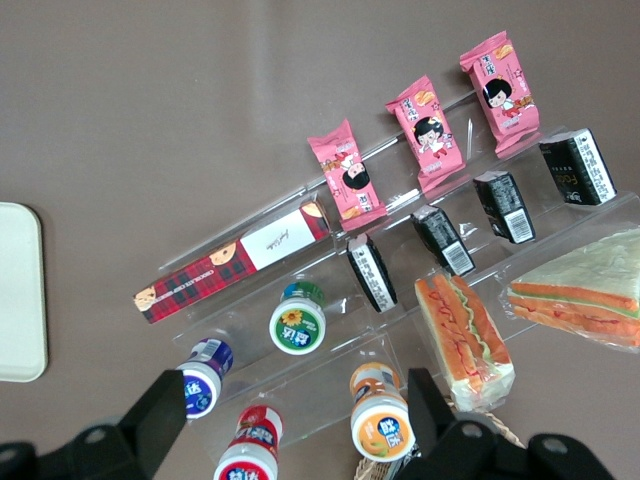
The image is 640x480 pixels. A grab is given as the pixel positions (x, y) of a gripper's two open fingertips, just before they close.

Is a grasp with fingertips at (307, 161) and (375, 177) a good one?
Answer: Yes

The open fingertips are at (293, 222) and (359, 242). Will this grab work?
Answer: No

